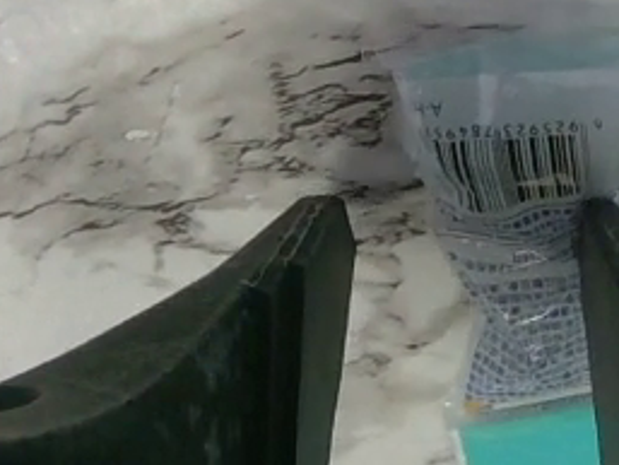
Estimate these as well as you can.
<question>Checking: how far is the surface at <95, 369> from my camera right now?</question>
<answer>3.5 inches</answer>
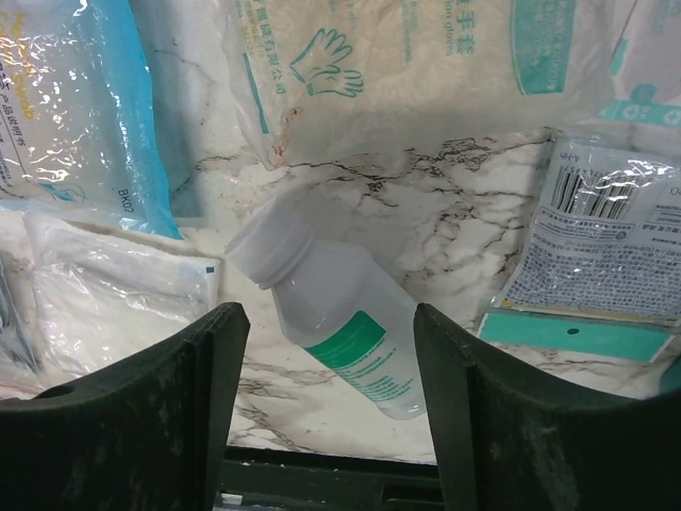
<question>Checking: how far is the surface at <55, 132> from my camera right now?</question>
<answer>5.8 inches</answer>
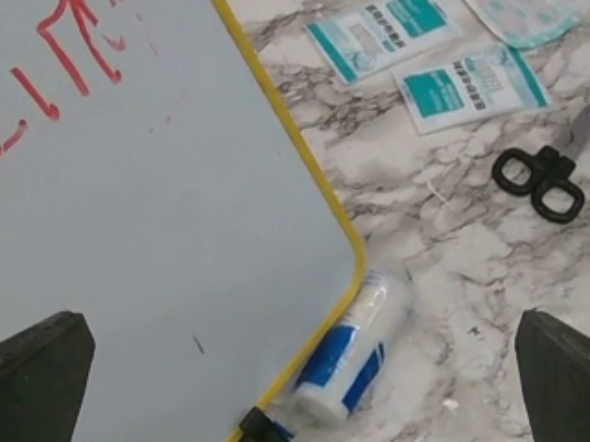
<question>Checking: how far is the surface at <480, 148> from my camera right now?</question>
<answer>18.7 inches</answer>
